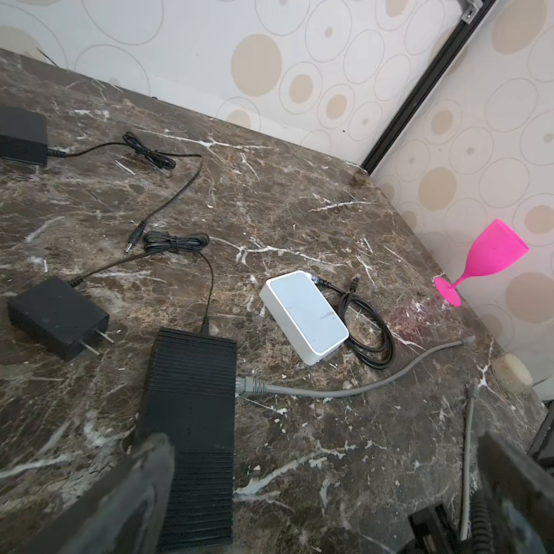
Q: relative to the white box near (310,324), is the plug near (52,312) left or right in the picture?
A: Left
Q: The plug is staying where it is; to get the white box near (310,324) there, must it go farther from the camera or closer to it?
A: Closer
